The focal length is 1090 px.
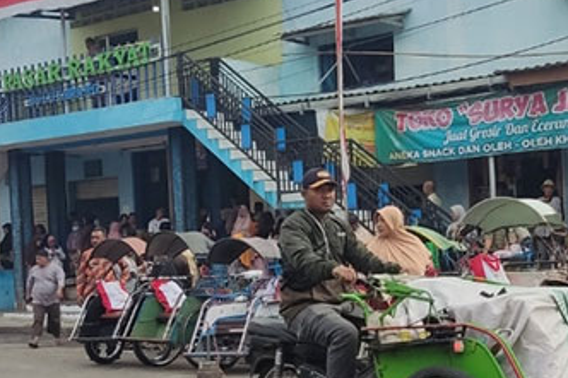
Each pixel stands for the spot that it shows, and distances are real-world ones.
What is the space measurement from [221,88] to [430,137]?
175 inches

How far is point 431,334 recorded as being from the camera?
20.6 ft

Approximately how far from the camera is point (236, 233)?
20.1 metres

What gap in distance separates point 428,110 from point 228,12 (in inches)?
285

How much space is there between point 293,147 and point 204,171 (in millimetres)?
4972

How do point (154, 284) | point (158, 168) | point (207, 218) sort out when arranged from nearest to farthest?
1. point (154, 284)
2. point (207, 218)
3. point (158, 168)

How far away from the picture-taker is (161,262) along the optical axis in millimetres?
15442

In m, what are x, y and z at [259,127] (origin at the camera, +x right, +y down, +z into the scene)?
(-0.45, -1.13, 20.12)

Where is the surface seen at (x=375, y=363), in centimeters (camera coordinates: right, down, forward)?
(56, 106, 657)

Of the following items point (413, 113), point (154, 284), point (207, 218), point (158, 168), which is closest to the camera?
point (154, 284)

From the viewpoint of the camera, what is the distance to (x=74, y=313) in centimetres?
2245

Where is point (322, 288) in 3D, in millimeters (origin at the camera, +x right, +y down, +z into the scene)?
(244, 629, 6866)

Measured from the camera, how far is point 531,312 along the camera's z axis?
603cm

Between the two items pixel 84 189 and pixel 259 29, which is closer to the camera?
pixel 259 29

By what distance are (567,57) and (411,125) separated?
2.88 m

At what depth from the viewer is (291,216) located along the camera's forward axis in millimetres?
7051

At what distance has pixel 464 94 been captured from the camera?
19.1 meters

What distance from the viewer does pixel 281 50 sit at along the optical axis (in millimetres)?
23311

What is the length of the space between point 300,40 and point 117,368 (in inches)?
392

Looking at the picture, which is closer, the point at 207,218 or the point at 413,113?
the point at 413,113

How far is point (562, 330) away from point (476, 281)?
0.71 meters

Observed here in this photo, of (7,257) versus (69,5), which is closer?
(69,5)

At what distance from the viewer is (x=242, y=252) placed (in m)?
14.5
